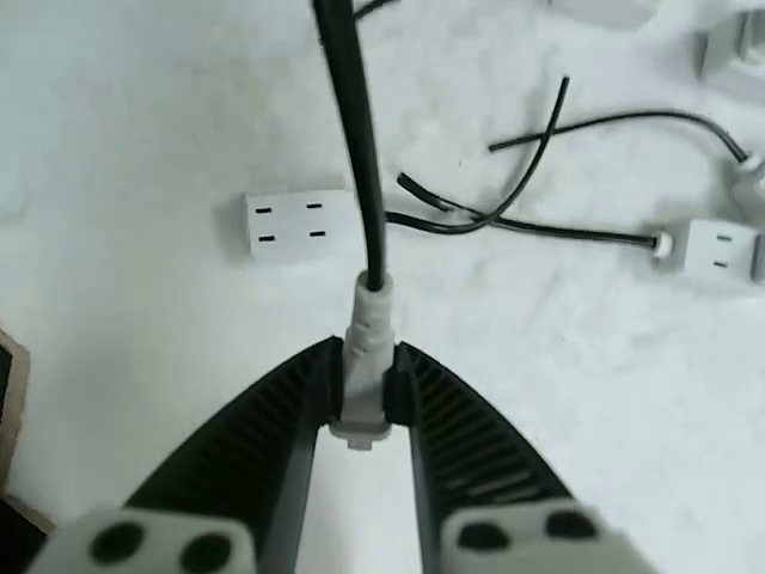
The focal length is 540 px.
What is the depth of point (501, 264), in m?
0.255
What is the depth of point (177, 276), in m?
0.246
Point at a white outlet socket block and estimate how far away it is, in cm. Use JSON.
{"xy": [299, 223], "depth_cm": 24.0}
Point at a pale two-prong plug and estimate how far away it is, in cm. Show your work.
Position in the image: (366, 360)
Endpoints: (342, 358), (391, 363)
Size in the image = sqrt((391 - 342)^2 + (363 - 358)^2) = 49 px
Real size ≈ 1.2 cm
Depth = focal length * real size / size in the image = 540 * 1.2 / 49 = 13.2 cm
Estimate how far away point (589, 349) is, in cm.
25.5
